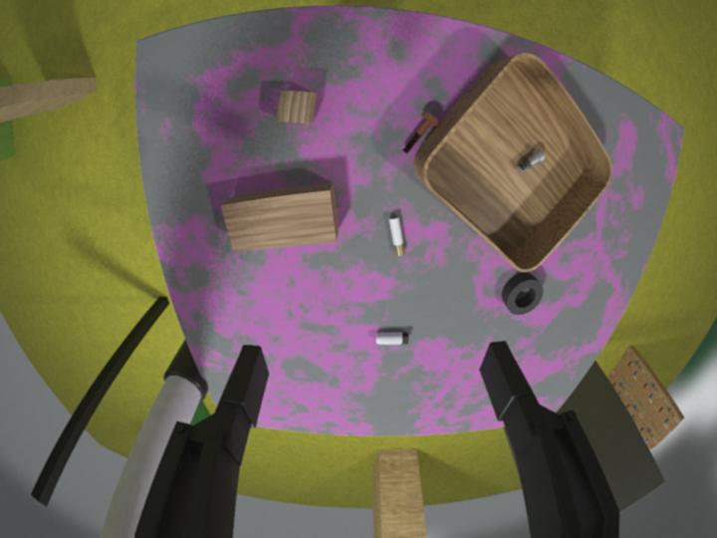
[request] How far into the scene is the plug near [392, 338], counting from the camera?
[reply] Close to 37.5 cm.
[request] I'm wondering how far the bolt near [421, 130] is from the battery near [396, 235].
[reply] approx 11.2 cm
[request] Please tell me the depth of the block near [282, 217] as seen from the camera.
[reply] Around 27.1 cm.
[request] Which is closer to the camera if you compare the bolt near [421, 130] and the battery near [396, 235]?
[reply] It looks like the bolt is nearer.
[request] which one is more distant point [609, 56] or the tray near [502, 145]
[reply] Point [609, 56] is further away.
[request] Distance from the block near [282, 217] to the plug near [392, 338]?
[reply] About 21.0 cm, straight-line.
